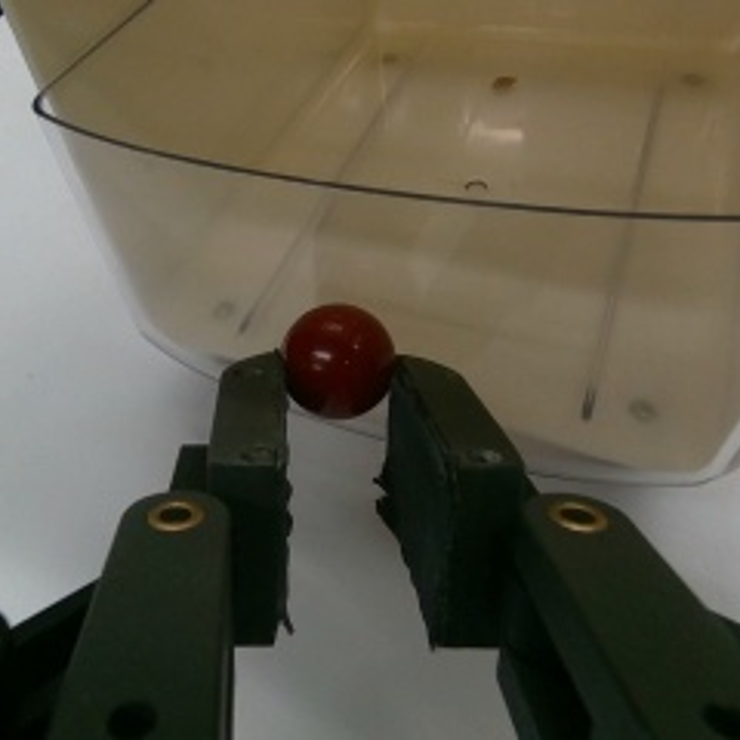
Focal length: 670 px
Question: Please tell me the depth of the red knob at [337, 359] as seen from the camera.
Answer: 10.2 centimeters

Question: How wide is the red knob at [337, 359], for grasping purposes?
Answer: 1.8 centimeters

